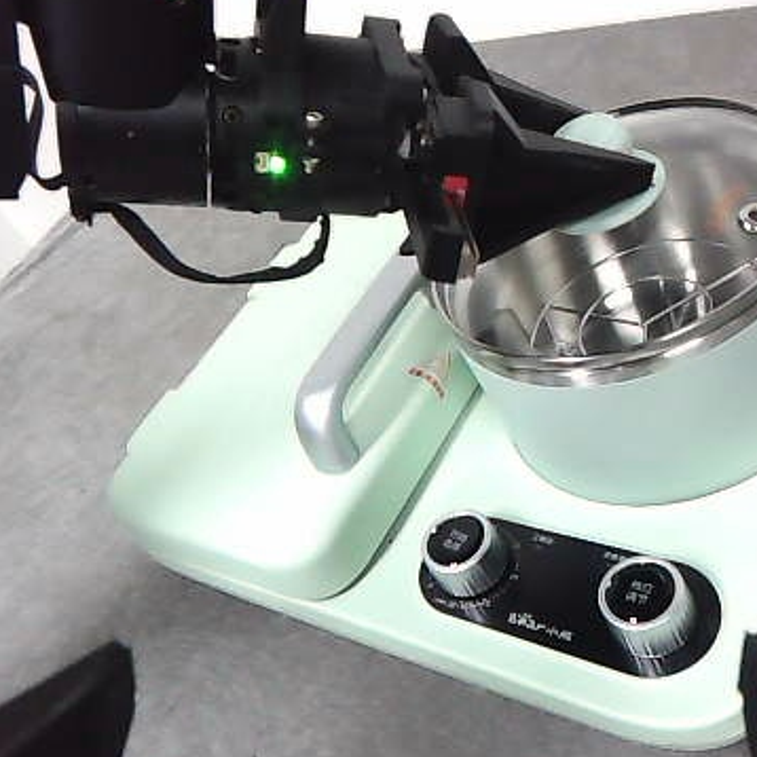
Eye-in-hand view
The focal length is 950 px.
- For the next grasp on the lid at (x=567, y=307), shift left or shift right? Return JSON.
- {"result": "right"}
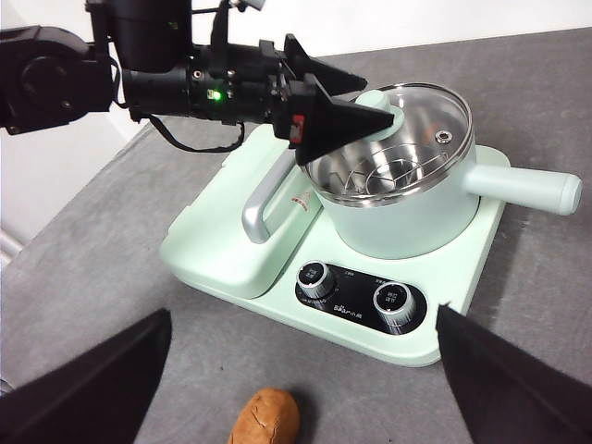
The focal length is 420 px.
- For the next grasp on the pot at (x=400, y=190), shift left or shift right? Return JSON.
- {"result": "right"}
